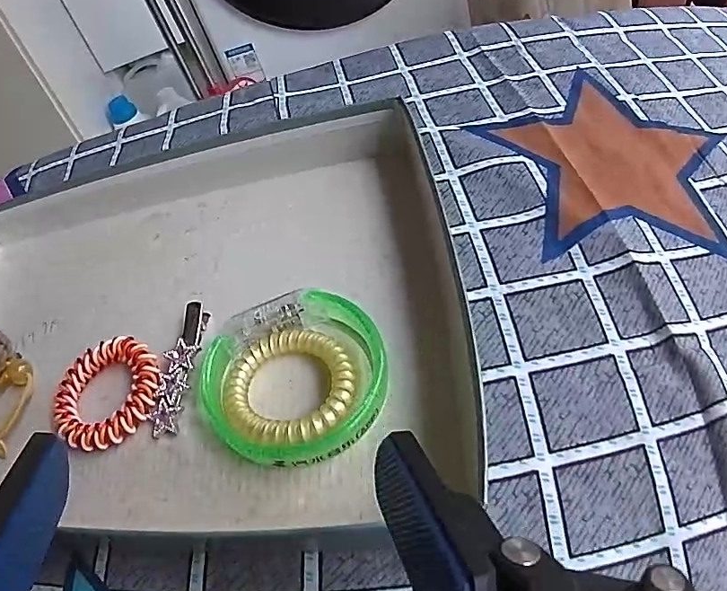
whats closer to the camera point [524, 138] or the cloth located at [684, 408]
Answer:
the cloth located at [684, 408]
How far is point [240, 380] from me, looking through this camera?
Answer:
about 21.4 cm
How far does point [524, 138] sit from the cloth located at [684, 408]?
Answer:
about 16.8 cm
